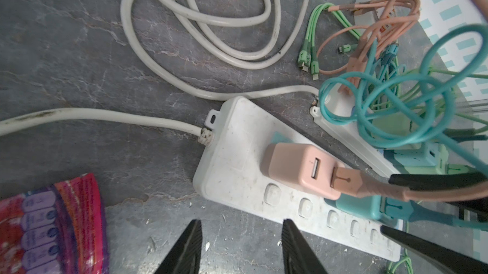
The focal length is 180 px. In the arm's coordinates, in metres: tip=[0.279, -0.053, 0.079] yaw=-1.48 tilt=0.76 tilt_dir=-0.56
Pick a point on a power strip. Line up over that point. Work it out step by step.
Power strip: pixel (230, 181)
Going straight down, the gripper lands at: (199, 199)
Error right in the image: about 0.014 m
Error up in the image: about 0.017 m
Image right, in the arm's axes = (cos(yaw), sin(yaw)) = (cos(-1.48), sin(-1.48)) = (0.091, -0.996)
Image up, in the arm's axes = (-sin(yaw), cos(yaw)) = (0.996, 0.091)
Move = error right * image right + error up * image up = 0.014 * (0.091, -0.996) + 0.017 * (0.996, 0.091) = (0.018, -0.012) m
Target = tip + move = (0.279, -0.053) + (0.018, -0.012) = (0.297, -0.065) m
Length of the move = sqrt(0.018^2 + (-0.012)^2) = 0.022 m
Lined up to begin with (within 0.02 m)? 0.022 >= 0.02, so no
